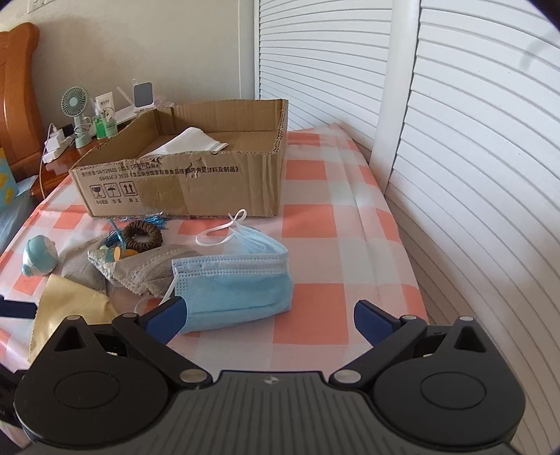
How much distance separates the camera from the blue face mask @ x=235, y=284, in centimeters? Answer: 17.9
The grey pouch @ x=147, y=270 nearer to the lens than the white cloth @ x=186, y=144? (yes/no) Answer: yes
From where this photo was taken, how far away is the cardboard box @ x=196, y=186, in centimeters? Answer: 25.1
